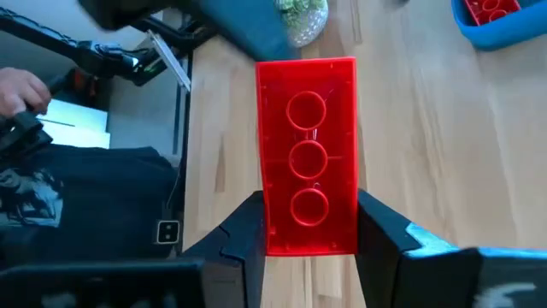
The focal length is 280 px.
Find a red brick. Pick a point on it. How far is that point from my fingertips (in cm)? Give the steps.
Where the fingertips would meet: at (303, 202), depth ~ 10.9 cm
Red brick: at (307, 154), depth ~ 9.0 cm
Ahead = object depth - fingertip depth = 9.0 - 10.9 = -1.9 cm
Right of the fingertips ~ -0.1 cm
Down from the fingertips ~ -1.9 cm
Total distance = sqrt(ahead**2 + right**2 + down**2) = sqrt((-1.9)**2 + (-0.1)**2 + (-1.9)**2) = 2.7 cm
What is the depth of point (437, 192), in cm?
28.9
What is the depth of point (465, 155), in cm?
27.8
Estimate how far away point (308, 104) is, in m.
0.089
